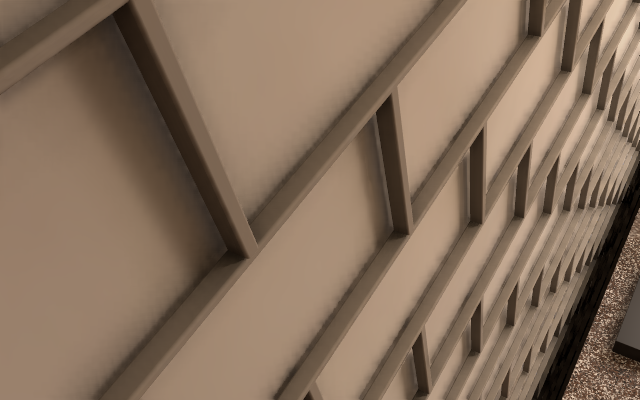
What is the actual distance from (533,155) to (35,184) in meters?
0.776

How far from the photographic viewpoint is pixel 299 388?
0.411m

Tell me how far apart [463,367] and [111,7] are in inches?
31.33

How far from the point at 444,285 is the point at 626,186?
6.727 feet

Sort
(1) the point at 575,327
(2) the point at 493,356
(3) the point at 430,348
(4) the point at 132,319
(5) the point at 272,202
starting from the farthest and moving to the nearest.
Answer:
(1) the point at 575,327 → (2) the point at 493,356 → (3) the point at 430,348 → (5) the point at 272,202 → (4) the point at 132,319

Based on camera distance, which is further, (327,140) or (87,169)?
(327,140)

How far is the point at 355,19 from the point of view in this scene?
13.99 inches

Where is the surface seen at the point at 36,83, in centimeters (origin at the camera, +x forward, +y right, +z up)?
(20.1, -9.7, 4.0)

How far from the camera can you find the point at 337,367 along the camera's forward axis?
19.49 inches

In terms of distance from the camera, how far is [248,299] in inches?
13.82

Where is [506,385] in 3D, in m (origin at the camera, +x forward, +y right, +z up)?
(1.237, 0.391, -0.389)

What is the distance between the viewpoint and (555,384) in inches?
91.57

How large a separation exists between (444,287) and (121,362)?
409 mm

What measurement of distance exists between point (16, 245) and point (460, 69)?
1.342ft

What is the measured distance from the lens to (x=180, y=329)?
0.920 feet

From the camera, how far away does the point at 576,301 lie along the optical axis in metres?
2.056

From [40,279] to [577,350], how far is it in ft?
8.879

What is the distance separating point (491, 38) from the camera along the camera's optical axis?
564 millimetres

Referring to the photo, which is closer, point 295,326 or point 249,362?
point 249,362

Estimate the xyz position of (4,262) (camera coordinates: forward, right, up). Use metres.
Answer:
(0.212, -0.113, -0.022)

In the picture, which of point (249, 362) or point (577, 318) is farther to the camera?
point (577, 318)

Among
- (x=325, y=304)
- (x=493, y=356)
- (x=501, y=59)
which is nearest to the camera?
(x=325, y=304)

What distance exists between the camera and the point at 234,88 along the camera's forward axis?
0.934 ft
